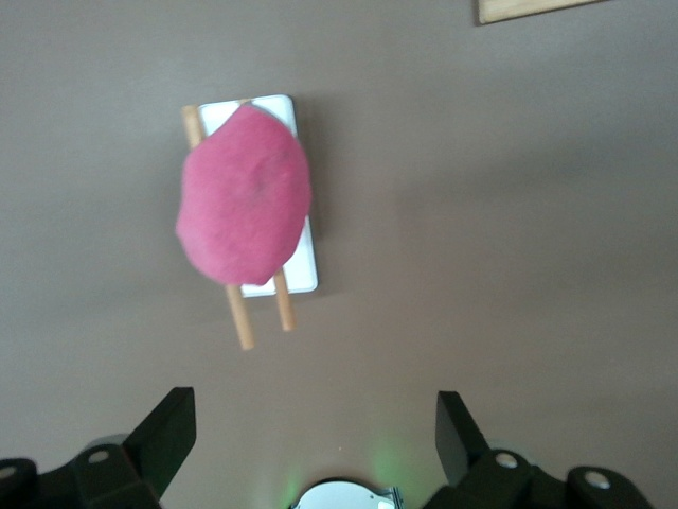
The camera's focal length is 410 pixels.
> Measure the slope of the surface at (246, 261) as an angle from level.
11°
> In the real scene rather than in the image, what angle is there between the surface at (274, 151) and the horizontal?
42°
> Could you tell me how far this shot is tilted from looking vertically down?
22°
